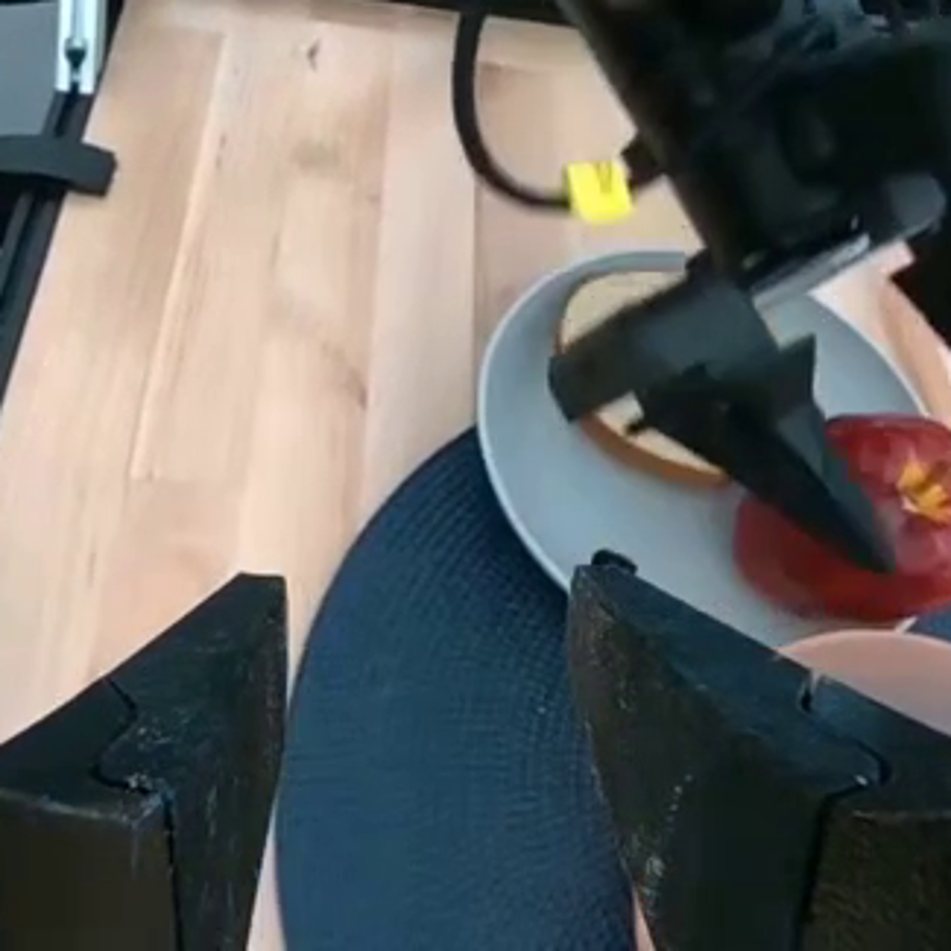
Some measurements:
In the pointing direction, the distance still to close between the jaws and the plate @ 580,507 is 25 centimeters.
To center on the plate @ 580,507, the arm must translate right.
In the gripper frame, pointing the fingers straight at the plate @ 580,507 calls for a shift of 8 centimeters right and 11 centimeters down.
